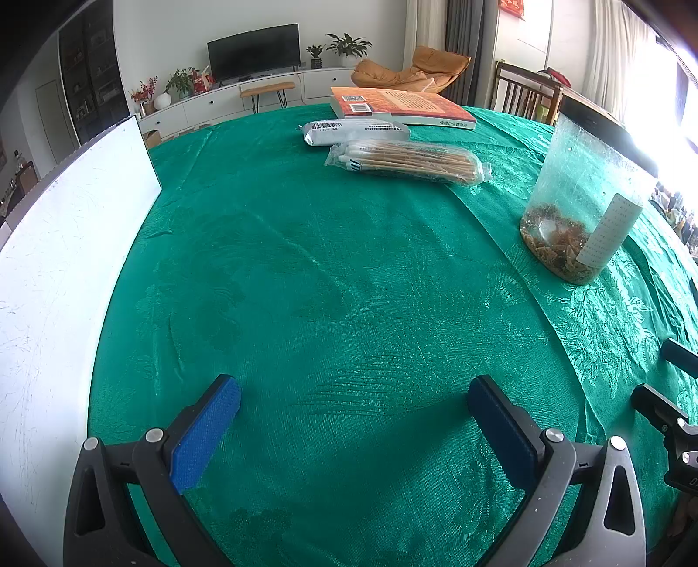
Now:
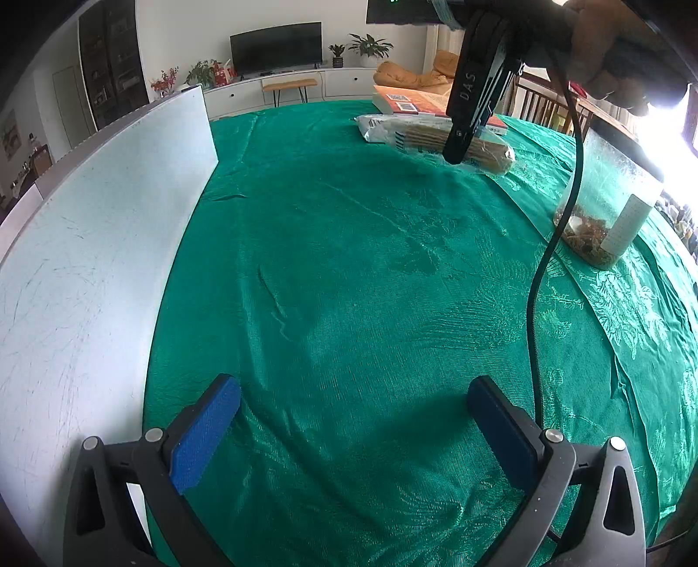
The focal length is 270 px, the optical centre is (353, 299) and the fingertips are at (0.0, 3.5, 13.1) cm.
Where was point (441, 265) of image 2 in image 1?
[355, 307]
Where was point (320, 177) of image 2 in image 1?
[246, 202]
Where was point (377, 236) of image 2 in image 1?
[286, 273]
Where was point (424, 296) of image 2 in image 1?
[326, 350]
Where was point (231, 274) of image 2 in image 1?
[147, 325]
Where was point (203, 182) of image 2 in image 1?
[142, 217]
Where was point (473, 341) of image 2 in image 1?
[380, 405]
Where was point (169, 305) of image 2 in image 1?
[101, 354]
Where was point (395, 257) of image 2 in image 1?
[300, 301]
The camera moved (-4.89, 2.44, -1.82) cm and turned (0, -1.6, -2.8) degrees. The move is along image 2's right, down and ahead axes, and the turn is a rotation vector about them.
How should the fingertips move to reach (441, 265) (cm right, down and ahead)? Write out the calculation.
Same point in image 1: (355, 307)
Lens distortion: small
Without the rotation = (355, 307) rotated by (0, 1.6, 2.8) degrees = (362, 307)
Parallax in x = 362 − 441 = -79 px
Pixels from centre = 362 − 353 = 9 px
Depth = (focal length × move right − pixels from centre × move ahead) ÷ parallax = (270 × (-4.89) − 9 × (-1.82)) ÷ (-79) = (-1320.3 − (-16.38)) ÷ (-79) = -1303.92 ÷ (-79) = 16.5 cm
Right of the camera ≈ 5.7 cm
Down from the camera ≈ -2.1 cm
From the fingertips = (right, down, depth) − fingertips = (5.7, -2.1, 16.5) − (0.0, 3.5, 13.1) = (5.7, -5.6, 3.4) cm
Would the fingertips close on that exact spot? no
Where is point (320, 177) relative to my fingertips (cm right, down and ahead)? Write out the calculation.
Same point in image 1: (246, 202)
Lens distortion: too large to triangulate
Depth by eye ≈ 21.6 cm
Right of the camera ≈ -2.8 cm
Down from the camera ≈ -10.6 cm
From the fingertips = (right, down, depth) − fingertips = (-2.8, -10.6, 21.6) − (0.0, 3.5, 13.1) = (-2.8, -14.1, 8.5) cm
Would the fingertips close on that exact spot? no
